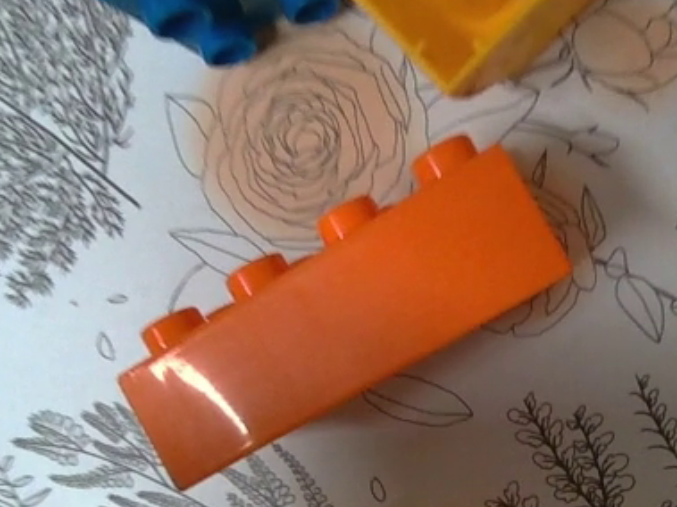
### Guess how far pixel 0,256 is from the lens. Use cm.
About 14.7 cm

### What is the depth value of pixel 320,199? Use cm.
About 12.7 cm

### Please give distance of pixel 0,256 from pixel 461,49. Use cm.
About 10.0 cm

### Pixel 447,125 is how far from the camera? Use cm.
About 12.0 cm

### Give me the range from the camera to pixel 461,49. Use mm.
About 101 mm

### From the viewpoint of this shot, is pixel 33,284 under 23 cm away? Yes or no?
Yes

